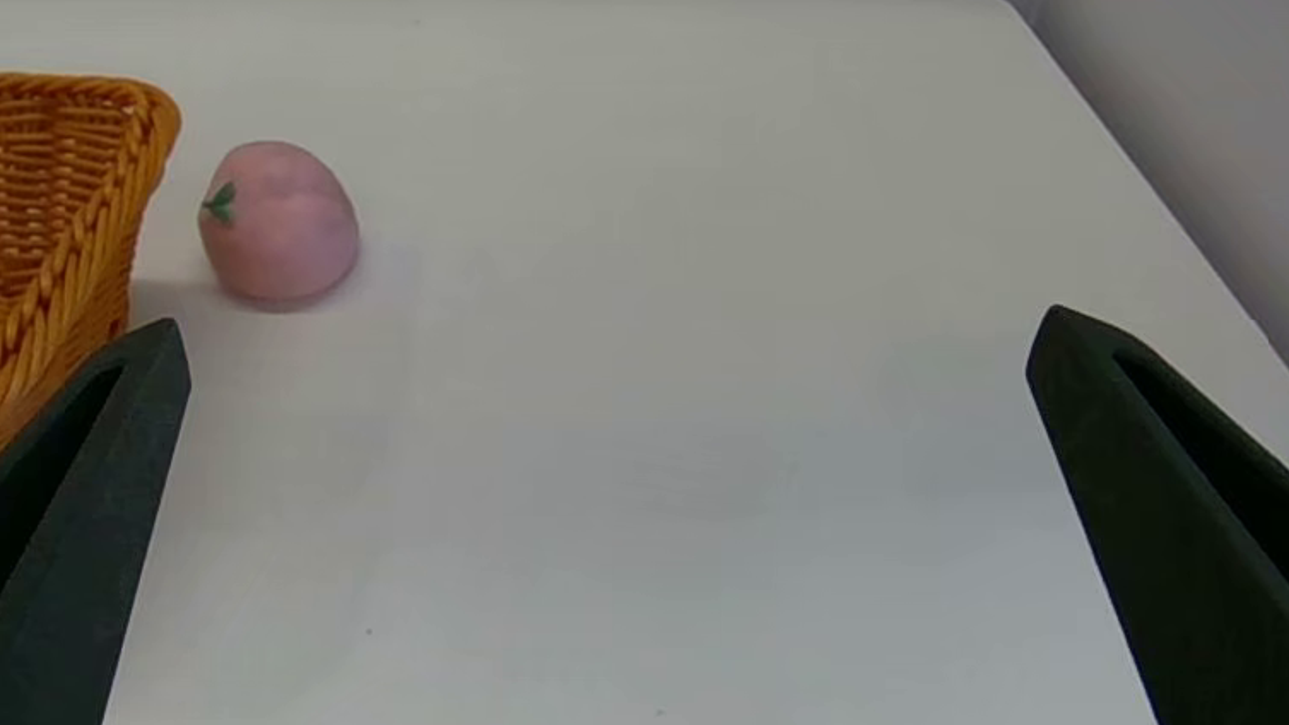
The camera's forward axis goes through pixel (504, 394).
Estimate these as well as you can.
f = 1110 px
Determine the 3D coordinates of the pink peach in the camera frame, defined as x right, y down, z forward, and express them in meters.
-0.083, -0.065, 0.404
